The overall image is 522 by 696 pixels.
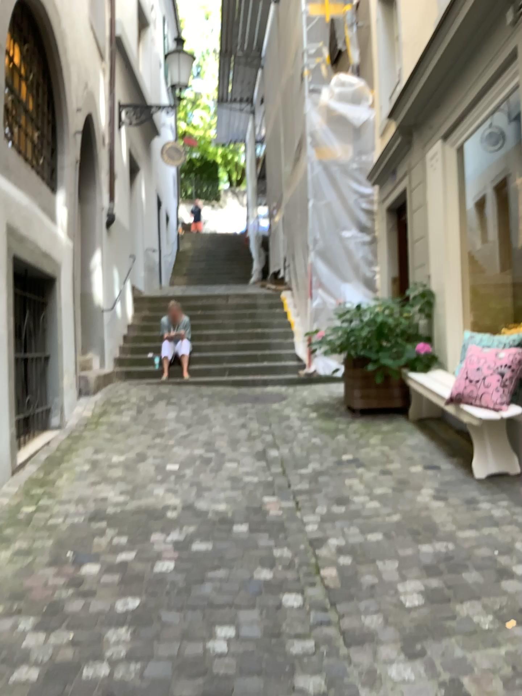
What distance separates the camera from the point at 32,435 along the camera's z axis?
14.9 feet

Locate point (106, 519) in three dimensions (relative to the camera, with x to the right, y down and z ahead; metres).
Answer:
(-0.87, 0.96, 3.25)

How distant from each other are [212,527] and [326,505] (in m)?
0.70

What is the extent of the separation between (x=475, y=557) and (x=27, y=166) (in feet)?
13.0

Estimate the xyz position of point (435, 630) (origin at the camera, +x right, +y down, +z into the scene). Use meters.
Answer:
(0.64, 1.05, 2.16)

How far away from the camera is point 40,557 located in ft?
9.18

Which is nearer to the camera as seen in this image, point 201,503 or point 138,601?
point 138,601

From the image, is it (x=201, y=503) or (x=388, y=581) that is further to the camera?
(x=201, y=503)

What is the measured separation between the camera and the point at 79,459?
14.4 feet

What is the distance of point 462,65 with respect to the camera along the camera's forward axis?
14.0ft

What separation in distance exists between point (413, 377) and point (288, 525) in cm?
192

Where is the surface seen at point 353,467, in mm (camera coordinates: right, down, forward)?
(631, 840, 4039)

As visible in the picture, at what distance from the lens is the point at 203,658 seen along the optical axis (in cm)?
204

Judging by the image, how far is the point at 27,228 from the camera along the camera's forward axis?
4.35 m

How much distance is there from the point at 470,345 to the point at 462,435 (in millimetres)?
816

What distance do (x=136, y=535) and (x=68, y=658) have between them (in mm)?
1003

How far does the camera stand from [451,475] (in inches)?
145

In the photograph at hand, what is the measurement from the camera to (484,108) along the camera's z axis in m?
4.23

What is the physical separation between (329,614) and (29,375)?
10.4 feet

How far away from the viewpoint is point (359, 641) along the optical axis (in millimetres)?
2135
